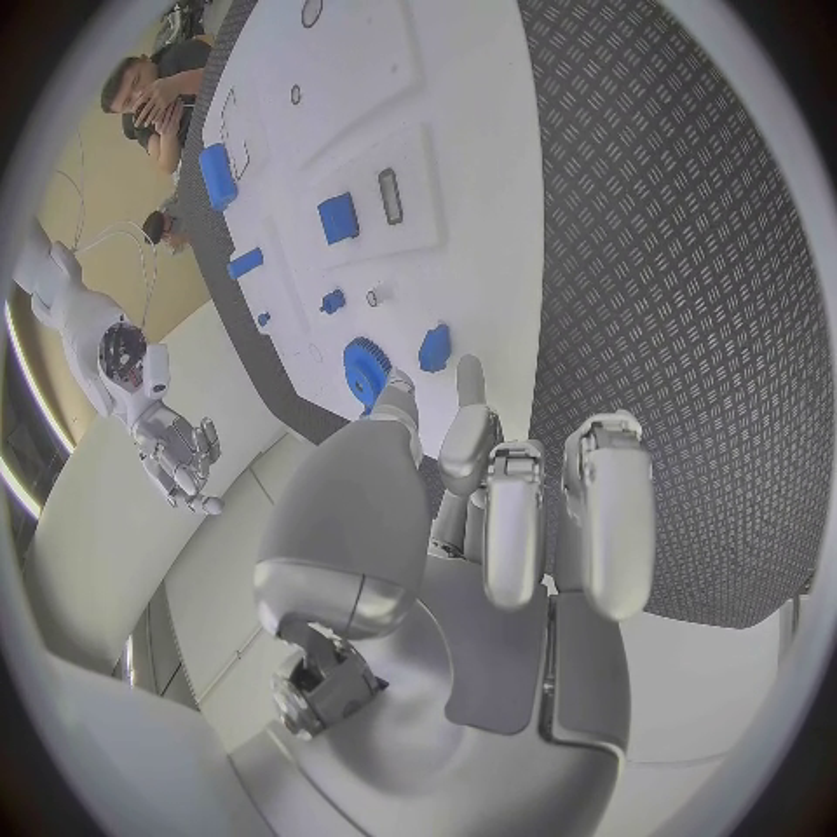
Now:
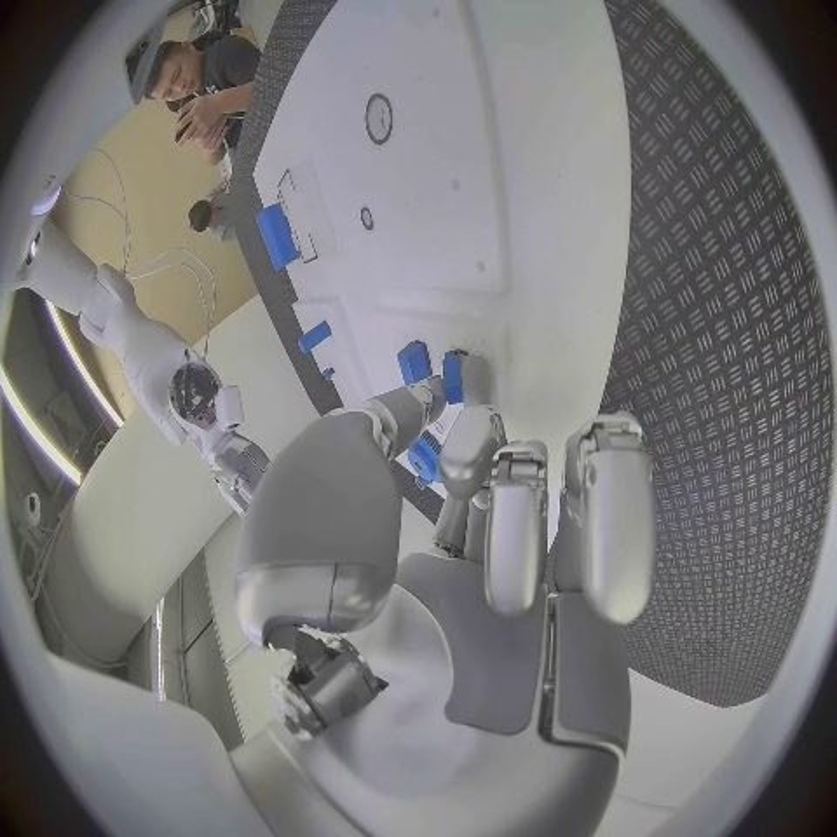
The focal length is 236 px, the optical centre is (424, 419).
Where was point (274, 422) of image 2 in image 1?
[230, 436]
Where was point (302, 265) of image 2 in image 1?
[240, 205]
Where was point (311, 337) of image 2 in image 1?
[240, 263]
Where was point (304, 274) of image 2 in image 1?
[241, 213]
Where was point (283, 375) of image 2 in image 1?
[237, 385]
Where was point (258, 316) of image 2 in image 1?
[209, 318]
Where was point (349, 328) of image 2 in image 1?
[281, 248]
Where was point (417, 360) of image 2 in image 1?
[338, 208]
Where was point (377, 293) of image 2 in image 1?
[304, 178]
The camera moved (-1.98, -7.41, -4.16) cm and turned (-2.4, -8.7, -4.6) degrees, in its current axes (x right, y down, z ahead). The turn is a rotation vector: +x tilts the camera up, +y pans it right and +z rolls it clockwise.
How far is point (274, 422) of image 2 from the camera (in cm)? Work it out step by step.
In image 1: (230, 436)
Lens distortion: too large to triangulate
Depth ≈ 137.6 cm
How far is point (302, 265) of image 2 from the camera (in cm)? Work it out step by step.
In image 1: (240, 205)
Lens distortion: too large to triangulate
Depth ≈ 24.3 cm
